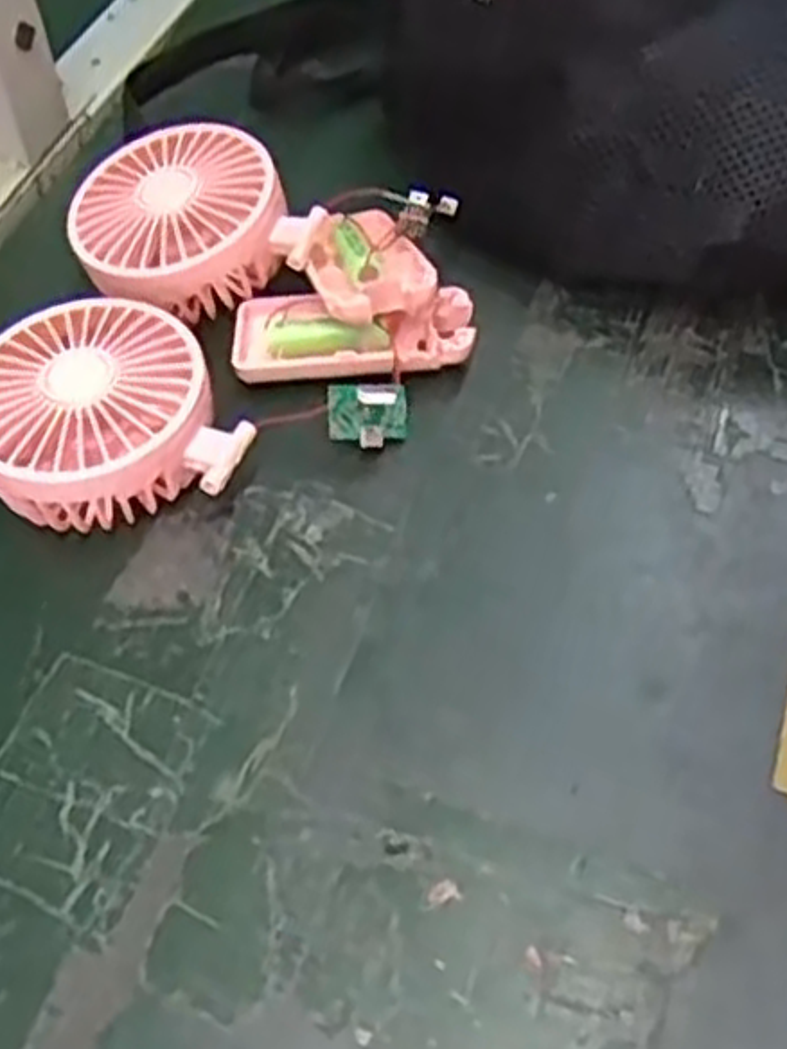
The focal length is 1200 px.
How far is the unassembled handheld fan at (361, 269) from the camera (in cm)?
49.2
